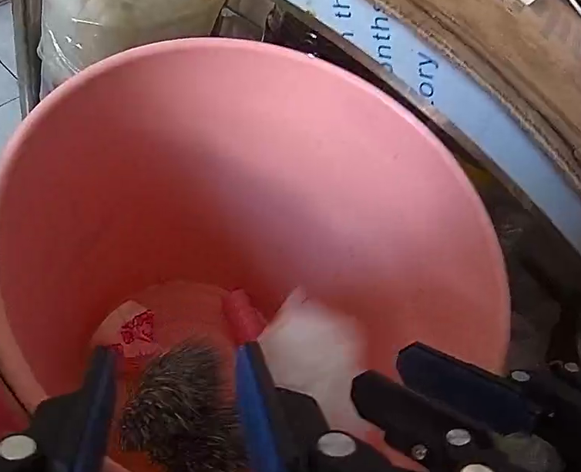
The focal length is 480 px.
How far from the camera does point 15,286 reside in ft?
0.476

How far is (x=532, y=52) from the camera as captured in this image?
0.215 metres

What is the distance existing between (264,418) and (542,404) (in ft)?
0.346

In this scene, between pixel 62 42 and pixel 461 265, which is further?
pixel 62 42

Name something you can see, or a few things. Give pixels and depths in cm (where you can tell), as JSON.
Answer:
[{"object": "pink basin", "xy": [259, 148], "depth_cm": 28.6}, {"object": "blurred steel wool scourer", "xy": [178, 416]}]

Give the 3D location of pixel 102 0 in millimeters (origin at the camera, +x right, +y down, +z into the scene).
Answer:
(-164, -222, 377)

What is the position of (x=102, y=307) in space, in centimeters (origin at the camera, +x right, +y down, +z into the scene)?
(-13.2, 5.1, 31.5)

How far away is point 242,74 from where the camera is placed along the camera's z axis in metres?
0.244

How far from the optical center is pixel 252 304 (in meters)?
0.402

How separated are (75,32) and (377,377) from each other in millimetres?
403

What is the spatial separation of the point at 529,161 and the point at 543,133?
0.87 inches

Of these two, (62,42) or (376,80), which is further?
(62,42)

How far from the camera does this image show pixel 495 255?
0.213 m

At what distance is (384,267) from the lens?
0.291 m

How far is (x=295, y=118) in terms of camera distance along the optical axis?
26.8cm

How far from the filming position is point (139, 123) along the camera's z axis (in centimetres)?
23.4

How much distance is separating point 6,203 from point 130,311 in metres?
0.204

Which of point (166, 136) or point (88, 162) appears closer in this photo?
point (88, 162)
